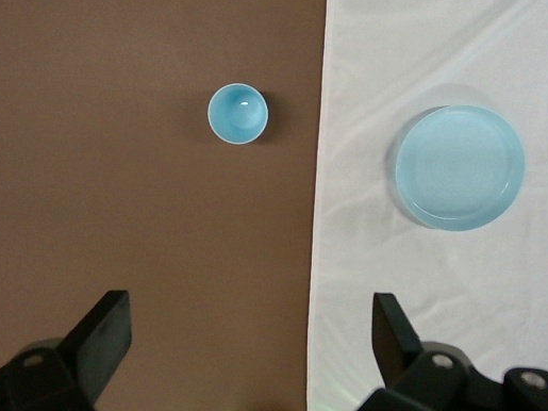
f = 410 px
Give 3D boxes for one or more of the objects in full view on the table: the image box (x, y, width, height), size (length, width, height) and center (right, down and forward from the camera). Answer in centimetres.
- light blue cup: [207, 83, 61, 62], [8.1, 7.9, 3.4], [-5.0, -13.0, 57.6] cm

